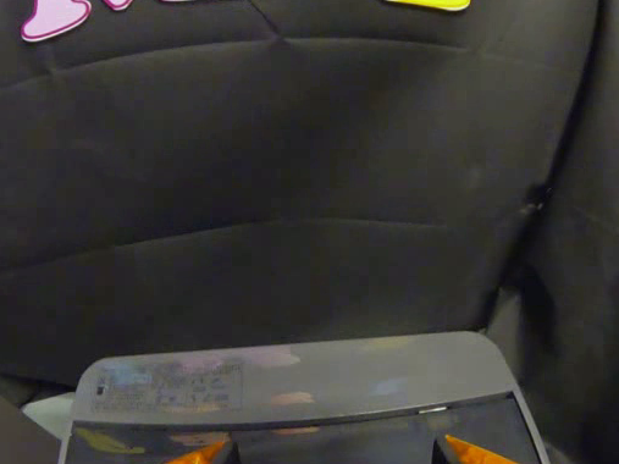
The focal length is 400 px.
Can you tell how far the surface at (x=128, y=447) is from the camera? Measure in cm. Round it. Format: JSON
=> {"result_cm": 24}
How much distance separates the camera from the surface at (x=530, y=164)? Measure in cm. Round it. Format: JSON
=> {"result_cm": 68}
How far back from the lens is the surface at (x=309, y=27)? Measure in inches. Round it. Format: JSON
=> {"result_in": 20}
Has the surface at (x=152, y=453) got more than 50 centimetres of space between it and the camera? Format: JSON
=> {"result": false}
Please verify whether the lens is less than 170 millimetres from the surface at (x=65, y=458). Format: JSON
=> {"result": false}
